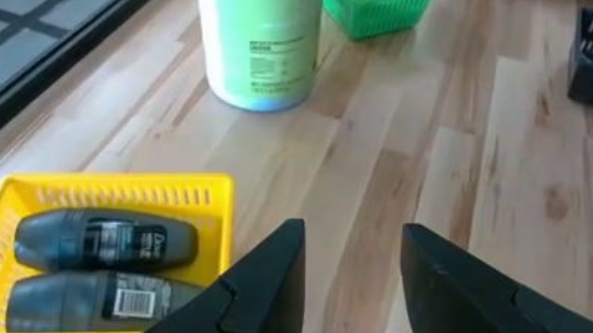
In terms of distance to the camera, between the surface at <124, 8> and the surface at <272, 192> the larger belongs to the surface at <124, 8>.
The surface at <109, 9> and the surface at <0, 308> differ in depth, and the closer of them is the surface at <0, 308>.
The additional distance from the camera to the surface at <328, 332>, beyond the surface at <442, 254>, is 0.228 m.
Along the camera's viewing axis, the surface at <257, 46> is 0.395 m out.
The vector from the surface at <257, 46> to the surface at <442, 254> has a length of 0.337 m.
